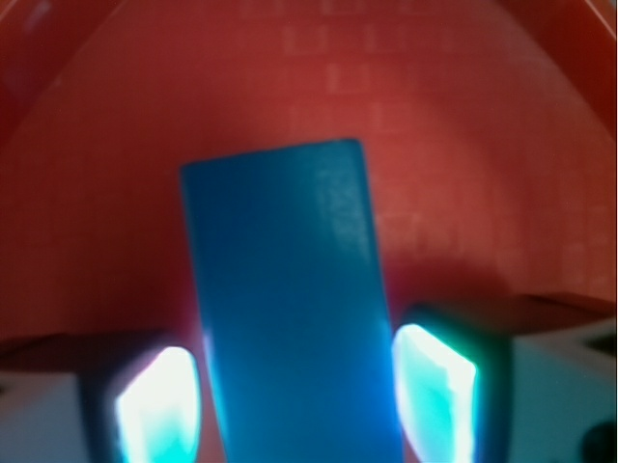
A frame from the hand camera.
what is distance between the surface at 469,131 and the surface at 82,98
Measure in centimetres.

Best guess: 9.5 centimetres.

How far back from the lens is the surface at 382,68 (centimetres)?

7.4 centimetres.

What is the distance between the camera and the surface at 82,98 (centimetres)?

7.5 centimetres from the camera.

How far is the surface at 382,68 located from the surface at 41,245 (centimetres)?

~9.5 centimetres

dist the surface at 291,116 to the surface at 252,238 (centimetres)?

About 3.4 centimetres.

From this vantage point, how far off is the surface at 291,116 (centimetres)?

It's about 7.5 centimetres away.

